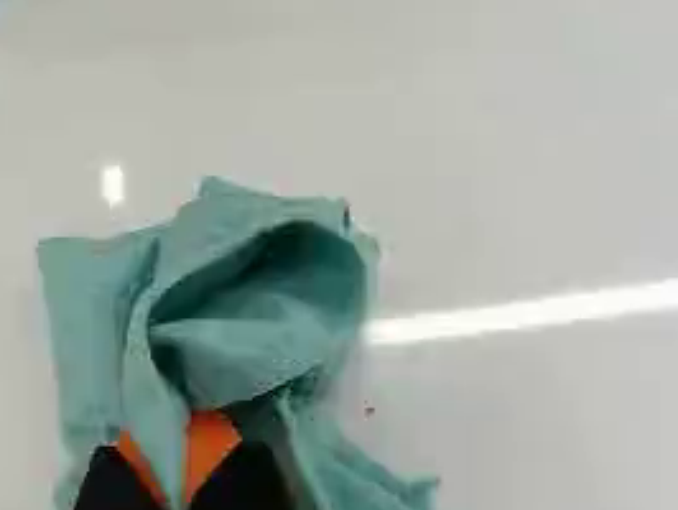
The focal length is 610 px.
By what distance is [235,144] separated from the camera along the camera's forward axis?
1.022ft

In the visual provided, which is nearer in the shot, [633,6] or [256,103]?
[256,103]

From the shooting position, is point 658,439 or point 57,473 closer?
point 57,473

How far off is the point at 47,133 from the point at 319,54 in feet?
0.508

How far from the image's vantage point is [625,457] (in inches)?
9.73

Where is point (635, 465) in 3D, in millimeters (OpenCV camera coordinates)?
(103, 77, 246)

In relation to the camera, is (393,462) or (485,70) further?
(485,70)

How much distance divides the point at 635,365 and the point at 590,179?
3.73 inches

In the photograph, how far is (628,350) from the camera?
27.4 centimetres

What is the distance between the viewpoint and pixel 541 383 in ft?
0.852

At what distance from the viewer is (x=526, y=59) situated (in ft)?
1.211

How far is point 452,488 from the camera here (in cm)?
22.9

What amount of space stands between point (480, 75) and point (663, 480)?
212 mm

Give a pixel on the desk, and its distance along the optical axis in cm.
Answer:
(638,121), 35.1 cm

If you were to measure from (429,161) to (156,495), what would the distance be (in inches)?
9.03

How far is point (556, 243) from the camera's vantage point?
30.1 cm

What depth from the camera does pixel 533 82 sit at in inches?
14.14

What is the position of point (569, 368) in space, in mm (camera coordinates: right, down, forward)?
(87, 45, 266)
